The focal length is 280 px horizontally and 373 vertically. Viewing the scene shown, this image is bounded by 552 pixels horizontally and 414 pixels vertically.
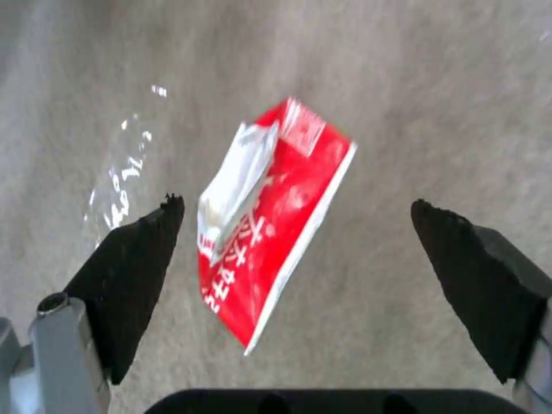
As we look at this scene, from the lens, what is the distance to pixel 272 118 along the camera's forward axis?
0.793 feet

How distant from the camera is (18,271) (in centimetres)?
28.6

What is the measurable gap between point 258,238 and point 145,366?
14.7 centimetres

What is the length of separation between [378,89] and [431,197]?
0.084 meters

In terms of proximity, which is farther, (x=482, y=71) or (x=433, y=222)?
(x=482, y=71)

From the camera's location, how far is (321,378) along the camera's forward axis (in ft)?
0.799

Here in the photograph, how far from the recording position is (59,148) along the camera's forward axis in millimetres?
284

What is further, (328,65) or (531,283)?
(328,65)

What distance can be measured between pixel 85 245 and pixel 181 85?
15.2 cm

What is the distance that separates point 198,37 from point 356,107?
0.159 meters

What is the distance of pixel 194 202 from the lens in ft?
0.864

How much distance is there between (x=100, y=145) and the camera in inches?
10.93

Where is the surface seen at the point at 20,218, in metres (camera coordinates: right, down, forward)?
(-0.264, 0.008, 0.288)

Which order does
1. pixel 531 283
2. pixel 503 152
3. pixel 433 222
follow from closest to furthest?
pixel 531 283
pixel 433 222
pixel 503 152

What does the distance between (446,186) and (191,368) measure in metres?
0.257

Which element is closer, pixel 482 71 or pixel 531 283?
pixel 531 283

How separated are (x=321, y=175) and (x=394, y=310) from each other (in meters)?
0.107

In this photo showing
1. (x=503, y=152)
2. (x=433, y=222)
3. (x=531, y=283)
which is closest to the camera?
(x=531, y=283)

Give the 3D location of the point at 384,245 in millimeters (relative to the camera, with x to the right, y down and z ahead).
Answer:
(94, 24, 241)

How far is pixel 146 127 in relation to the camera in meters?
0.272

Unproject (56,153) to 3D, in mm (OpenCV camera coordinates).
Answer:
(-224, -43, 284)

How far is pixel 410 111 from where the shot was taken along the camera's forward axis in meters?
0.242

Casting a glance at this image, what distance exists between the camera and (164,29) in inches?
10.74
